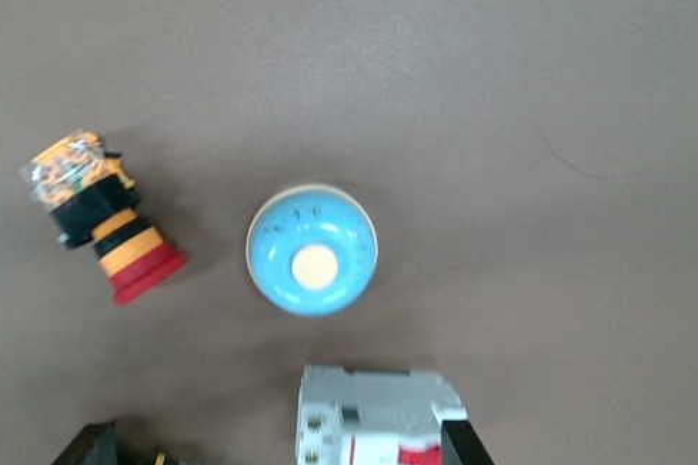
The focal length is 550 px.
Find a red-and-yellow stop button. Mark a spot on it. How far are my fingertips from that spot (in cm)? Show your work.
Where the fingertips would meet: at (277, 431), depth ≈ 16.4 cm
Red-and-yellow stop button: at (104, 218), depth ≈ 24.6 cm
Ahead = object depth - fingertip depth = 24.6 - 16.4 = 8.2 cm
Right of the fingertips ≈ -8.3 cm
Down from the fingertips ≈ -6.5 cm
Distance = sqrt(ahead^2 + right^2 + down^2) = sqrt(8.2^2 + (-8.3)^2 + (-6.5)^2) = 13.4 cm
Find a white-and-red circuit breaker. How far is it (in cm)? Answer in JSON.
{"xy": [368, 457], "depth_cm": 23.1}
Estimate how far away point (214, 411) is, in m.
0.295
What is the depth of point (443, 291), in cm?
28.7
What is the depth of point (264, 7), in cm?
25.8
